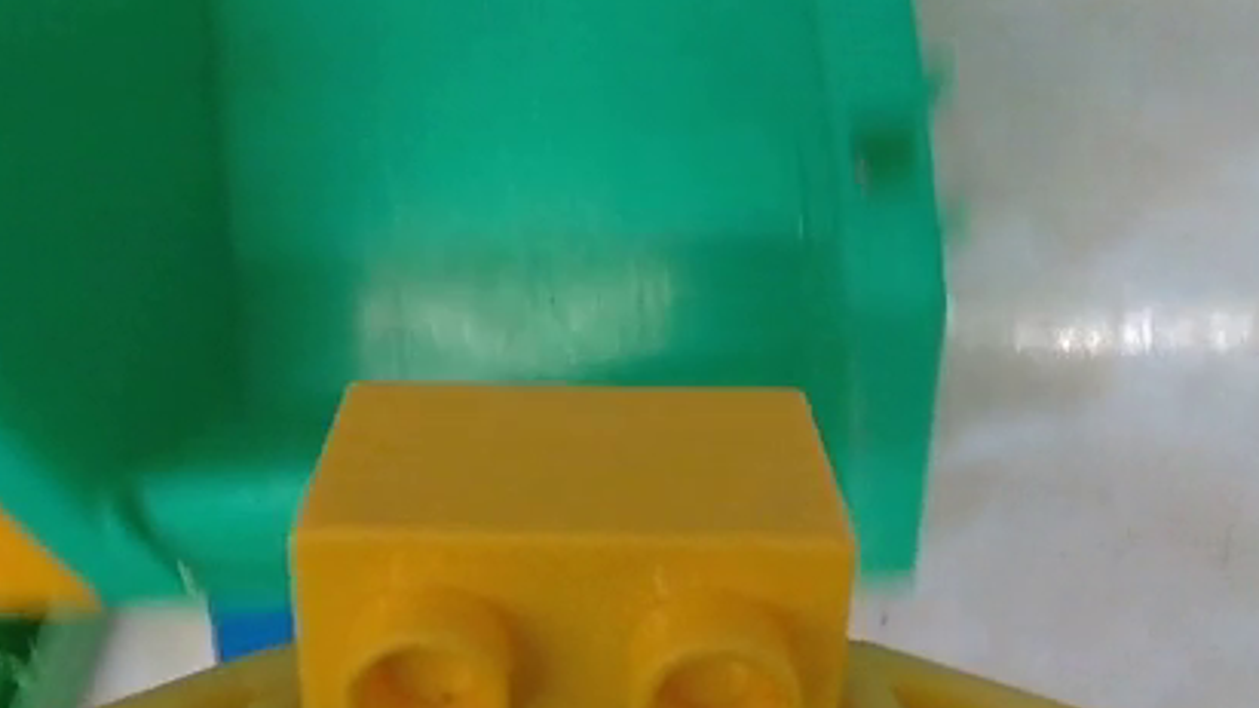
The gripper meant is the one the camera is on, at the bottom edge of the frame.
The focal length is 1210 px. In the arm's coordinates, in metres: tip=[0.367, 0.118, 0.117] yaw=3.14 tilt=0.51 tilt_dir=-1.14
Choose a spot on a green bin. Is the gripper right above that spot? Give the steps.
Green bin: pixel (353, 50)
Where the gripper would land: (575, 701)
Offset right in the picture ≈ -0.061 m
Offset up in the picture ≈ 0.071 m
Picture right, in the arm's axes = (cos(yaw), sin(yaw)) = (cos(3.14), sin(3.14)) = (-1.000, 0.002)
Picture up, in the arm's axes = (-sin(yaw), cos(yaw)) = (-0.002, -1.000)
Move = offset right * picture right + offset up * picture up = -0.061 * (-1.000, 0.002) + 0.071 * (-0.002, -1.000) = (0.061, -0.071) m
Target = tip + move = (0.367, 0.118) + (0.061, -0.071) = (0.428, 0.047) m
Distance to move = sqrt(0.061^2 + (-0.071)^2) = 0.094 m
Lined up (within 0.02 m)? 0.094 >= 0.02, so no
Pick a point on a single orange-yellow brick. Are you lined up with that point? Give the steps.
Single orange-yellow brick: pixel (574, 525)
Where the gripper would land: (575, 701)
Offset right in the picture ≈ 0.005 m
Offset up in the picture ≈ 0.019 m
Picture right, in the arm's axes = (cos(yaw), sin(yaw)) = (cos(3.14), sin(3.14)) = (-1.000, 0.002)
Picture up, in the arm's axes = (-sin(yaw), cos(yaw)) = (-0.002, -1.000)
Move = offset right * picture right + offset up * picture up = 0.005 * (-1.000, 0.002) + 0.019 * (-0.002, -1.000) = (-0.005, -0.019) m
Target = tip + move = (0.367, 0.118) + (-0.005, -0.019) = (0.362, 0.099) m
Distance to move = sqrt((-0.005)^2 + (-0.019)^2) = 0.01965 m
Lined up (within 0.02 m)? 0.01965 < 0.02, so yes
